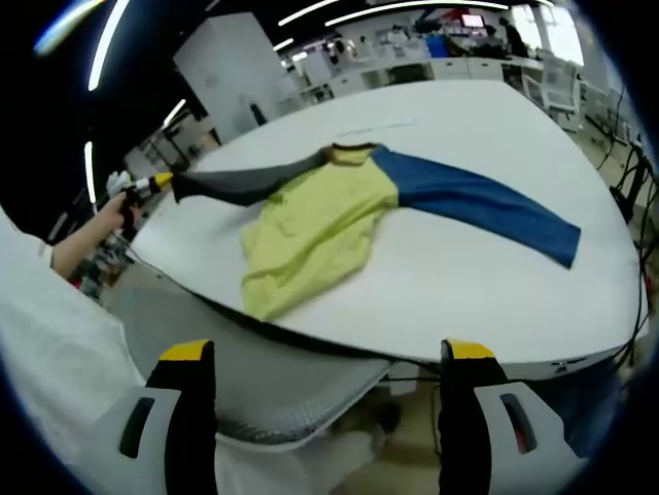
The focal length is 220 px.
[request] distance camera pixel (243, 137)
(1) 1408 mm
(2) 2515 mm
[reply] 1
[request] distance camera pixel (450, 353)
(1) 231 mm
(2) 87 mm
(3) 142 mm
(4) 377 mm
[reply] 2
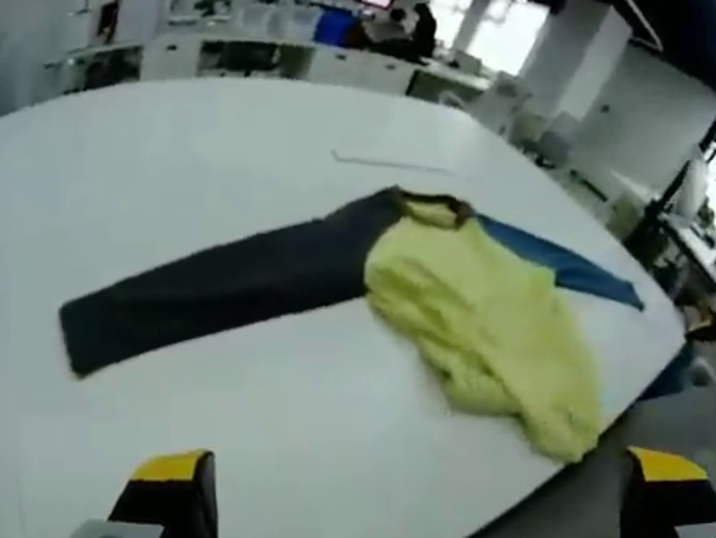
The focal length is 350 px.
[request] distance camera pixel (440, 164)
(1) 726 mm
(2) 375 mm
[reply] 1
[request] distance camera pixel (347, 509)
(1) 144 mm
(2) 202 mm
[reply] 2
